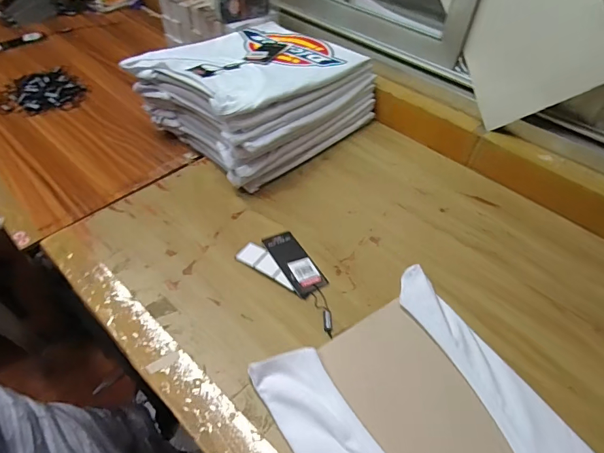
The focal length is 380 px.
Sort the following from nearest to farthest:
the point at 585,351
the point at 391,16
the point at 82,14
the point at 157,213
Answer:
1. the point at 585,351
2. the point at 157,213
3. the point at 391,16
4. the point at 82,14

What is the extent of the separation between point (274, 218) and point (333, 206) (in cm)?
9.6

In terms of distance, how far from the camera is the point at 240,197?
0.620 metres

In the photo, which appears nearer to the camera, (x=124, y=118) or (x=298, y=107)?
(x=298, y=107)

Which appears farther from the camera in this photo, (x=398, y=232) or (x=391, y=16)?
(x=391, y=16)

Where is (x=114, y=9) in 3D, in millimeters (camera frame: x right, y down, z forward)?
(-554, -641, 1136)

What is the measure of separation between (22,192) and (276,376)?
20.66 inches

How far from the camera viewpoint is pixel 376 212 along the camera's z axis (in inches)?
24.22

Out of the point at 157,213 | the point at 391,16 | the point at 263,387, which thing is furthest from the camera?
the point at 391,16

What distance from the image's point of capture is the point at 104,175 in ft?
2.162

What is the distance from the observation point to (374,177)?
2.187 feet

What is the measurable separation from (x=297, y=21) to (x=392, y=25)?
203 mm

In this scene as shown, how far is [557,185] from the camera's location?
62.0cm

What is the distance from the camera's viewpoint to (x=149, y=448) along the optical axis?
103.5 centimetres

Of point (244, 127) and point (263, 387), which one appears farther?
point (244, 127)

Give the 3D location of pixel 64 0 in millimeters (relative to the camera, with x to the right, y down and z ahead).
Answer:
(-684, -648, 1106)

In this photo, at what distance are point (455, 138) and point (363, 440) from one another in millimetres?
530

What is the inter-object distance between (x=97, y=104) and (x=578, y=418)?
960 mm

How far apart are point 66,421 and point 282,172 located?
0.692 m

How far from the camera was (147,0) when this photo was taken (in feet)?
3.879

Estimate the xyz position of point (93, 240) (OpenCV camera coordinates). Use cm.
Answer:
(-29.5, 2.0, 54.3)

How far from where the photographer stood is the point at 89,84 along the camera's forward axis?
848 mm

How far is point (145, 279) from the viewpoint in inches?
19.98
